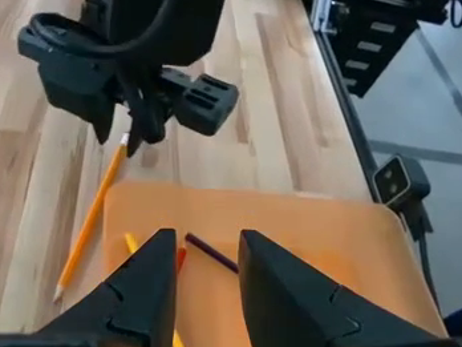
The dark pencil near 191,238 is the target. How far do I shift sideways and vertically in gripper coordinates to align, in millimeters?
3 to the right / 125 down

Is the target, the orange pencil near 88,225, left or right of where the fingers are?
left

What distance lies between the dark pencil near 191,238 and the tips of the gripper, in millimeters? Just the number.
271

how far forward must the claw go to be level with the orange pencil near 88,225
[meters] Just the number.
0.236

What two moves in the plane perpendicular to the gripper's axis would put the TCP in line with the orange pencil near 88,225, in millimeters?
86 to the left / 110 down

